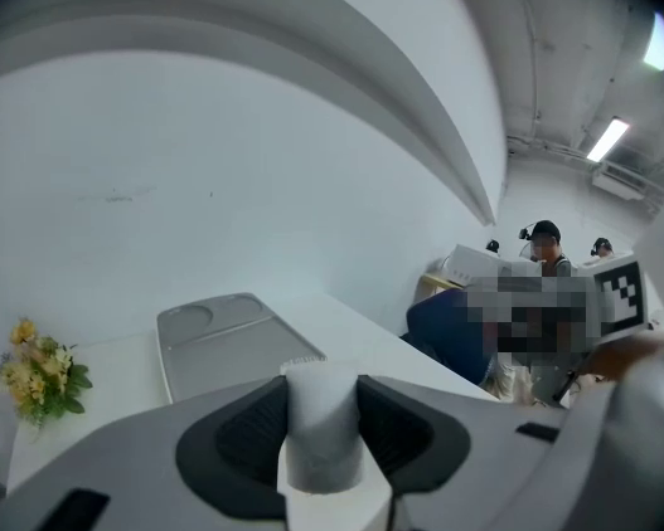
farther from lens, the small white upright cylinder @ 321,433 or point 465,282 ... point 465,282
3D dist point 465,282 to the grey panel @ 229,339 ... 1300 mm
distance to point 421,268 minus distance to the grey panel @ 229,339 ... 981 mm
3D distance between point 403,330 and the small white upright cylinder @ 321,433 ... 1552 mm
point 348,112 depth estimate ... 480 mm
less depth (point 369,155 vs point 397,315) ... point 369,155
